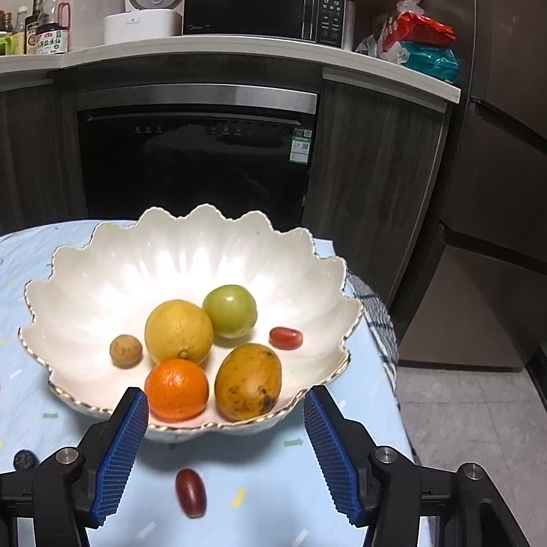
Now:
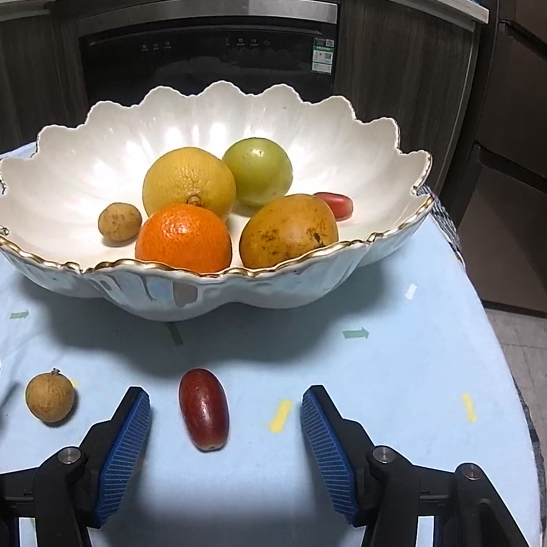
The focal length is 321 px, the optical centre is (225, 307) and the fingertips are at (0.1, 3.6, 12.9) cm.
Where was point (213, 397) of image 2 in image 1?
[196, 487]
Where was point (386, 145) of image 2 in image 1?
[333, 286]
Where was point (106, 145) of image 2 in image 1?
[110, 267]
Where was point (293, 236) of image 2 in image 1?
[248, 392]
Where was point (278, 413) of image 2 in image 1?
[237, 495]
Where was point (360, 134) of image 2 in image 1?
[313, 271]
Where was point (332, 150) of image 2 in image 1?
[291, 282]
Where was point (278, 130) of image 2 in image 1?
[249, 259]
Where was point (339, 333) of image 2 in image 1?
[281, 442]
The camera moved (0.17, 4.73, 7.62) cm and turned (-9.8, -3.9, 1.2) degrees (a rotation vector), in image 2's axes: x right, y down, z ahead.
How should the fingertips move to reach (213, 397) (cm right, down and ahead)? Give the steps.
Same point in image 1: (196, 487)
Lens distortion: too large to triangulate
Depth ≈ 11.8 cm
Right of the camera = (x - centre x) · depth / focal length = (213 - 225) · 11.8 / 321 = -0.4 cm
Down from the camera = (y - centre y) · depth / focal length = (397 - 307) · 11.8 / 321 = 3.3 cm
From the fingertips = (right, down, depth) - fingertips = (-0.4, 3.3, 11.8) - (0.1, 3.6, 12.9) = (-0.5, -0.3, -1.1) cm
Between the fingers? yes
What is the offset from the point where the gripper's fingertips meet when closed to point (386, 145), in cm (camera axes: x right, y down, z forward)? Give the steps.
Same point in image 1: (333, 286)
Lens distortion: too large to triangulate
Depth ≈ 18.6 cm
Right of the camera ≈ 11.5 cm
Down from the camera ≈ -11.6 cm
From the fingertips = (right, down, depth) - fingertips = (11.5, -11.6, 18.6) - (0.1, 3.6, 12.9) = (11.4, -15.2, 5.7) cm
Between the fingers? no
